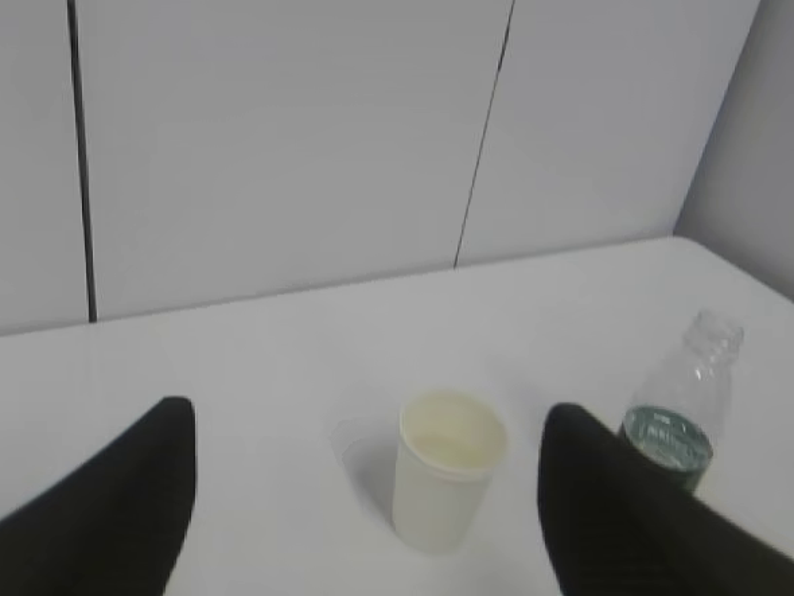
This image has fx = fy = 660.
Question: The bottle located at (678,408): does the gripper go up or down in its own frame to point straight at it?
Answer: down

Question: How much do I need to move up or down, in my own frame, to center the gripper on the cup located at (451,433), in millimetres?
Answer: down: 221

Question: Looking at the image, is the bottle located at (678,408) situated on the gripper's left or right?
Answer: right

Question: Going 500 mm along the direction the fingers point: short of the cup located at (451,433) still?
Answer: No.

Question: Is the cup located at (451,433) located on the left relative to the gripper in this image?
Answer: No.

